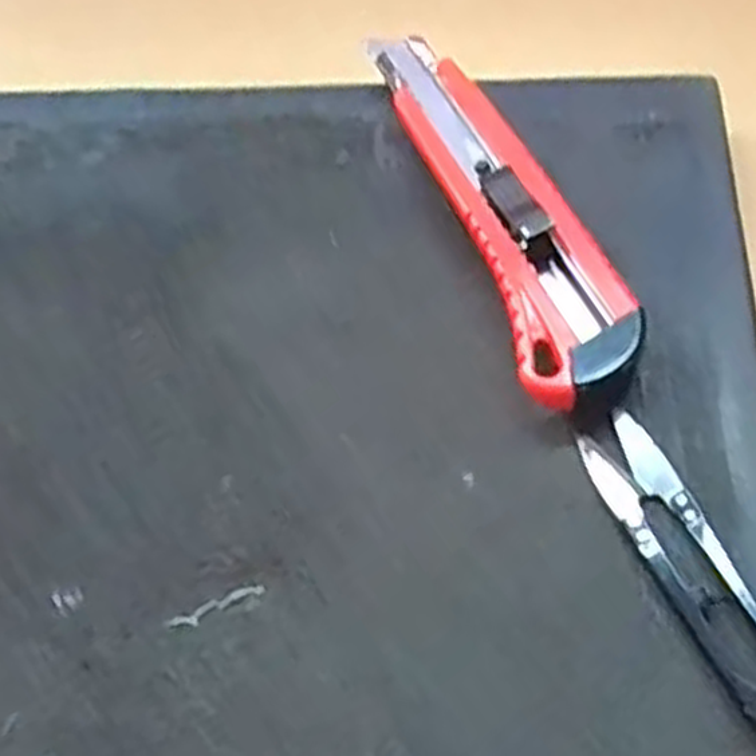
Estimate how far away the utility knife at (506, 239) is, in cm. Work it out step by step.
Opposite edges: (401, 39), (573, 411)
Physical size across the line of sight ≈ 12.9 cm
Size in pixels = √((573 − 401)² + (411 − 39)²) = 410 px
Focal length ≈ 1020 px
Distance from the camera = focal length × physical size ÷ size in pixels = 1020 × 12.9 ÷ 410 = 32.1 cm
